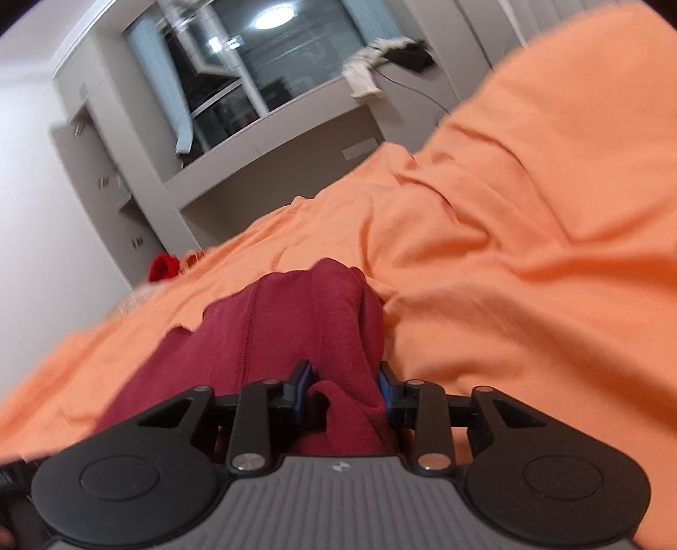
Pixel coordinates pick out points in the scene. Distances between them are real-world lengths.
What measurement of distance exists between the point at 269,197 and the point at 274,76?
1033mm

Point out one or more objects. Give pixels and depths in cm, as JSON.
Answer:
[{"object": "red garment", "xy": [296, 322], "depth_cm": 15.9}]

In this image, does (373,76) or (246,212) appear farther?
(246,212)

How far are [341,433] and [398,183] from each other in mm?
379

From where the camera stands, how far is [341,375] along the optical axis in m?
0.120

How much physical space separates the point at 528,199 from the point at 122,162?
2383 millimetres

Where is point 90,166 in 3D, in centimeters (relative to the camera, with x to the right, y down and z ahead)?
(-189.5, -87.3, 175.7)

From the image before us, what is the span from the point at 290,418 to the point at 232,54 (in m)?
2.746

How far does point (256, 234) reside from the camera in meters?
0.630

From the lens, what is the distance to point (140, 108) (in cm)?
173.4

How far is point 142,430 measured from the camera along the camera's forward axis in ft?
0.200

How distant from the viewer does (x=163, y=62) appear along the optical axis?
5.780 feet

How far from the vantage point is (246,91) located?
6.934 feet

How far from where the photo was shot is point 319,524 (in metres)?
0.042

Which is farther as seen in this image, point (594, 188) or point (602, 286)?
point (594, 188)

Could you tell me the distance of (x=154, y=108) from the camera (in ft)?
6.164

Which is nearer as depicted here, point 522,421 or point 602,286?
point 522,421

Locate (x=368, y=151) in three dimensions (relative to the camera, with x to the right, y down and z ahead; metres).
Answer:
(0.216, -0.900, 2.164)
